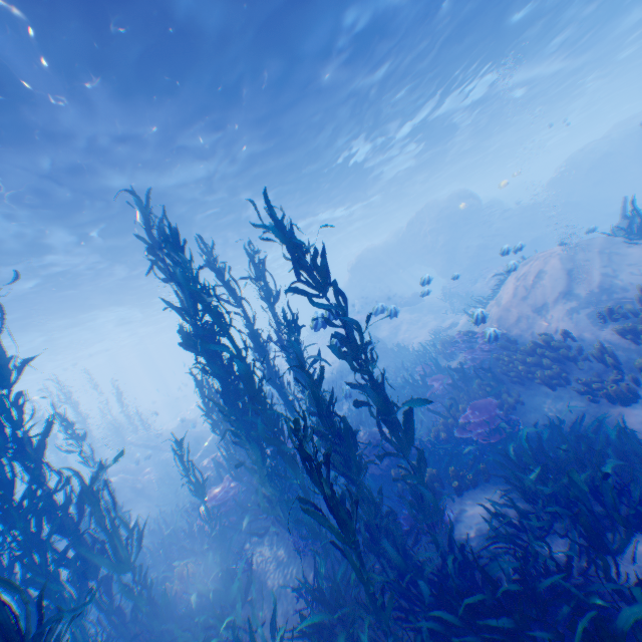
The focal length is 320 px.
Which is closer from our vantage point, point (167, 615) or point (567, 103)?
point (167, 615)

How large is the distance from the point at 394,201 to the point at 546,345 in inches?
1263

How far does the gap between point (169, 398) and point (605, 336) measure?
4822 centimetres

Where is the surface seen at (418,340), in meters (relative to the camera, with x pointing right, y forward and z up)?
(6.64, 21.80, -1.33)

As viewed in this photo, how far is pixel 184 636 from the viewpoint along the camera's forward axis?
571 centimetres

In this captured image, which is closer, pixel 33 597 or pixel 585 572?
pixel 585 572

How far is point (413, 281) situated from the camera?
4047cm

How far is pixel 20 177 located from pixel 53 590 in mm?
11093

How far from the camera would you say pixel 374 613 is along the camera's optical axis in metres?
4.70

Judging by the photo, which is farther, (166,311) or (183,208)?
(166,311)

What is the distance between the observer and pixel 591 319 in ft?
29.3

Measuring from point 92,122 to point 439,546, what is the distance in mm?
13221

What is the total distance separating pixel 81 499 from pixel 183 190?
42.4ft

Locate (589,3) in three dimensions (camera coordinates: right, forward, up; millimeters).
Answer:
(12330, 14750, 14589)

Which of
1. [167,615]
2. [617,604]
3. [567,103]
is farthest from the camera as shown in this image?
[567,103]

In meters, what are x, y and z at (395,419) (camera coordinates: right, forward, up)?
(1.48, 6.35, -1.96)

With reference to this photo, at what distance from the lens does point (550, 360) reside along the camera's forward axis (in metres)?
9.21

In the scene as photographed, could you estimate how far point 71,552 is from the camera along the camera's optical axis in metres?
13.7

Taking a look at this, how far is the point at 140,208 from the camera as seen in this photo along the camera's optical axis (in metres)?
7.07

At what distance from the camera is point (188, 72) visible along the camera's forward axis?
29.3 ft

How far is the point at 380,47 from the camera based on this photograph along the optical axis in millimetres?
11422

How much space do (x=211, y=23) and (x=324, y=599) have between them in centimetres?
1255

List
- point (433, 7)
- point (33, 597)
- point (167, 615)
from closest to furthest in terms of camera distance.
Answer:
point (33, 597)
point (167, 615)
point (433, 7)
